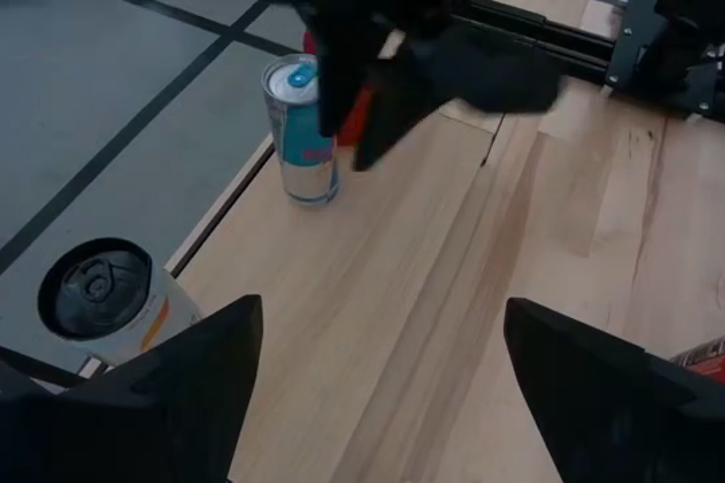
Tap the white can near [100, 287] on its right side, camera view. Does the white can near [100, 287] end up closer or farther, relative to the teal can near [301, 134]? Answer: Farther.
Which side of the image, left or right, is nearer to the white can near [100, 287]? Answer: Left.
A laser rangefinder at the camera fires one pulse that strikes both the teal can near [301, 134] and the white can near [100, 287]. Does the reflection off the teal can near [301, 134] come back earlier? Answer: No.
